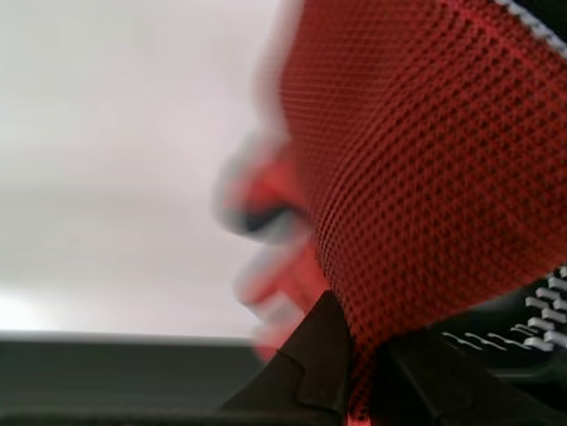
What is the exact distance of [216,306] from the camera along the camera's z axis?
0.353 meters

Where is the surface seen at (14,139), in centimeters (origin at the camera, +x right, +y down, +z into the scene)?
(-17.3, -4.7, 32.2)

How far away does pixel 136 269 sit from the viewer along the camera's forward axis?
1.130ft

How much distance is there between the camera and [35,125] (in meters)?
0.321

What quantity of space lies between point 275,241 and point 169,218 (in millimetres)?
74

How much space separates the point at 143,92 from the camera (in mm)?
317

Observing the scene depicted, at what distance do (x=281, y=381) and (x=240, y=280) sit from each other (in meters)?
0.287

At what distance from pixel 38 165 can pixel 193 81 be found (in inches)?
4.57

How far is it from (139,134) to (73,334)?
0.506ft

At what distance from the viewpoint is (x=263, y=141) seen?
32.5 centimetres

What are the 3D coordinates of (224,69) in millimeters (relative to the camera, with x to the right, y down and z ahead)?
(-37, -91, 314)

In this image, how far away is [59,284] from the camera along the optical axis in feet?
1.137

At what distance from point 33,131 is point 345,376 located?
0.314 m

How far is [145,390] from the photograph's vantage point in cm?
37.0

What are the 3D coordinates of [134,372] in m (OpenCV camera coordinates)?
(-0.111, 0.119, 0.366)

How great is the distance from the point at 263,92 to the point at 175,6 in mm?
74

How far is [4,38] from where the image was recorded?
1.009 feet

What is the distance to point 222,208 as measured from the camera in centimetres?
33.5
